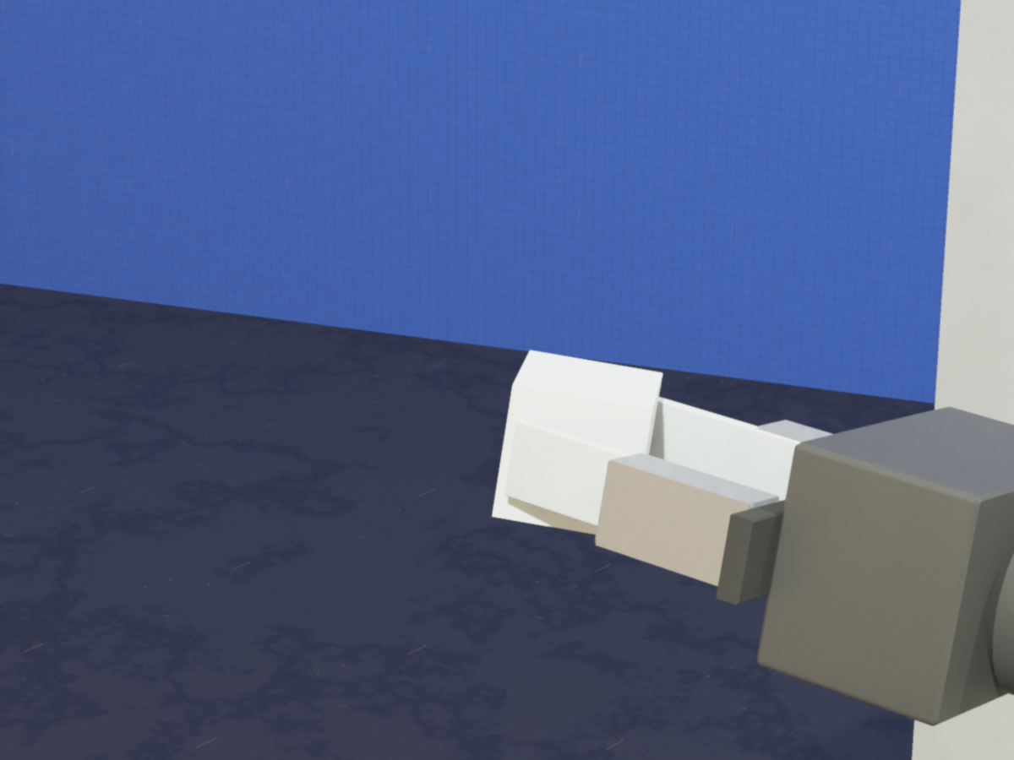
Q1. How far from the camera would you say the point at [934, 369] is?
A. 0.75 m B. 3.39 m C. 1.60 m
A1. B. 3.39 m

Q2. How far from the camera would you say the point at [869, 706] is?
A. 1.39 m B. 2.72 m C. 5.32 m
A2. B. 2.72 m

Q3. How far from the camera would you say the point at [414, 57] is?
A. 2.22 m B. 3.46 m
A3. B. 3.46 m

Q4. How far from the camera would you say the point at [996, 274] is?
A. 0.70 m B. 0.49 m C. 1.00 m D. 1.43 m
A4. D. 1.43 m

